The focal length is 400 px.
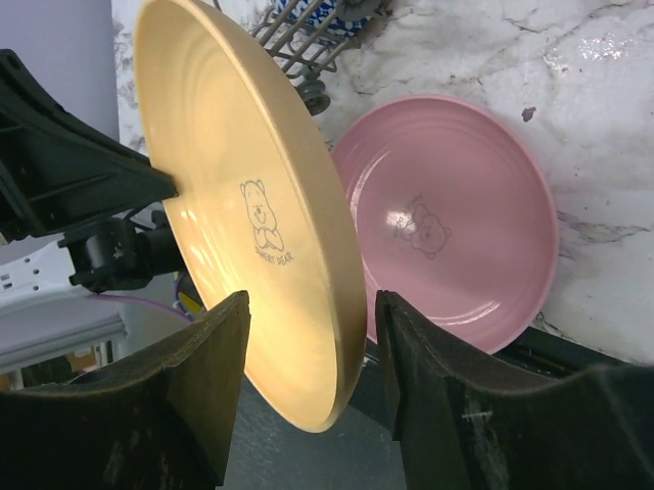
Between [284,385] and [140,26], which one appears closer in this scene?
[140,26]

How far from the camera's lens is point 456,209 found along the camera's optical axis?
0.292 m

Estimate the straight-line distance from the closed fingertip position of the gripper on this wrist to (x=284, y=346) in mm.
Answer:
78

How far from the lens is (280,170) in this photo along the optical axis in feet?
0.545

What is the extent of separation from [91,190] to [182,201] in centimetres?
5.3

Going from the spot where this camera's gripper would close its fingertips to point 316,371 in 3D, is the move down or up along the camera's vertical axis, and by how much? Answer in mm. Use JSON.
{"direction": "down", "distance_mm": 38}

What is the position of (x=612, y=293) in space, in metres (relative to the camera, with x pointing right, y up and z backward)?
(0.173, -0.028, -0.242)

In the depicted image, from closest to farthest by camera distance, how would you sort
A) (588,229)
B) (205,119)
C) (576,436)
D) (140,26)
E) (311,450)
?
(576,436)
(140,26)
(205,119)
(588,229)
(311,450)

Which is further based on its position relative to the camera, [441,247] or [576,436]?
[441,247]

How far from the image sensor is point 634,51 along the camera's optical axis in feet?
0.709

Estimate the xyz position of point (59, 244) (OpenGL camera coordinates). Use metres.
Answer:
(-0.311, 0.004, -0.455)

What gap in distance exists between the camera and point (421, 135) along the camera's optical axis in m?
0.298

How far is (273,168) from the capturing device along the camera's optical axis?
0.171 m

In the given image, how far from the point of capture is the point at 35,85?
0.237 m

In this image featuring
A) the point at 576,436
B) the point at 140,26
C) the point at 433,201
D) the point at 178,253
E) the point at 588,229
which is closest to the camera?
the point at 576,436

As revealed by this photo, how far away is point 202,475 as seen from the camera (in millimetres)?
97

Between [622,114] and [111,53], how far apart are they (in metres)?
0.749

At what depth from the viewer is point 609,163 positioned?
0.232 m

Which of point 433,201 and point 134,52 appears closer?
point 134,52

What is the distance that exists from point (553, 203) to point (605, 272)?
0.056 metres

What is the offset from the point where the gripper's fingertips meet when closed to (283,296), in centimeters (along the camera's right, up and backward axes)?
(-1.8, -0.6, -6.0)

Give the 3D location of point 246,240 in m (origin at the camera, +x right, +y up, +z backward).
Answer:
(-0.047, 0.004, -0.225)

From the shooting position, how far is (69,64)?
0.642m

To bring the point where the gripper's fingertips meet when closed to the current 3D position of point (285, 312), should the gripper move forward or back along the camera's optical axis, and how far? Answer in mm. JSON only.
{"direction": "forward", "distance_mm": 63}

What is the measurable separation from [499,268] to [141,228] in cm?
46.0

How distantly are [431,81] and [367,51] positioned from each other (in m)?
0.067

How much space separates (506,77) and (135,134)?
57.4cm
